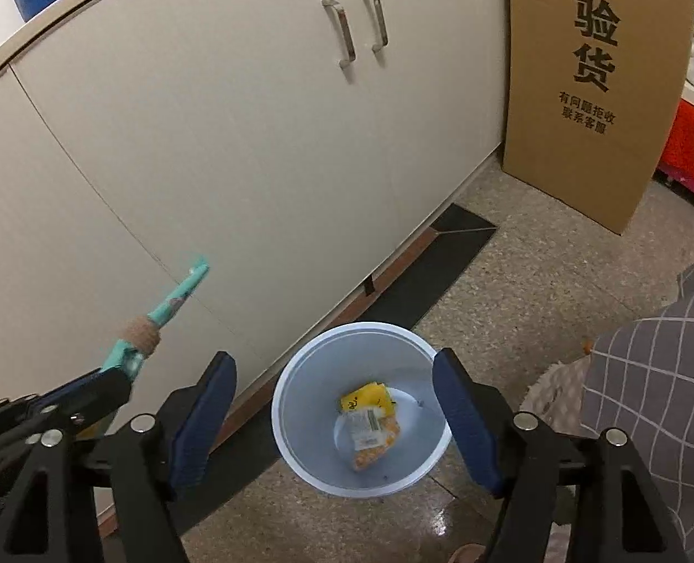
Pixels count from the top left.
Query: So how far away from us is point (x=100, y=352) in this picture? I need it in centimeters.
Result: Looks like 36.2 cm.
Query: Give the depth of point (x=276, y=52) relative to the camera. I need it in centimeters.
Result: Its depth is about 32.0 cm.
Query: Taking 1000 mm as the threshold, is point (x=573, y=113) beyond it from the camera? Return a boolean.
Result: false
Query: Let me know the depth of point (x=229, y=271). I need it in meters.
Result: That's 0.461 m.
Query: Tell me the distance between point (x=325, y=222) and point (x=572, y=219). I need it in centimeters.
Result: Looks like 71.3 cm.
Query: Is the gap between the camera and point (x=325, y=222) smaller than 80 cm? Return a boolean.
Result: true
